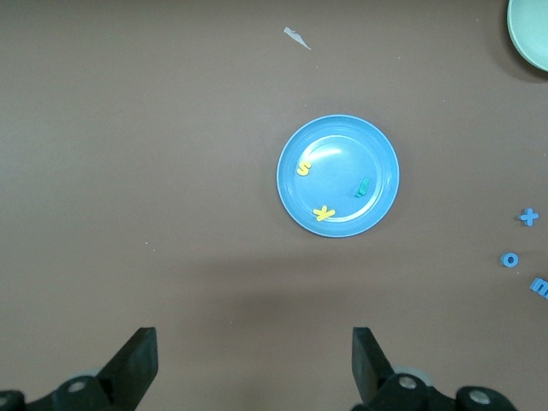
the blue plate at 337,164 lateral displacement:
4 in to the right.
the blue plate at 337,164 distance to camera:
22 in.
Tool tip up/down in camera frame to the blue plate at 337,164:
Up.
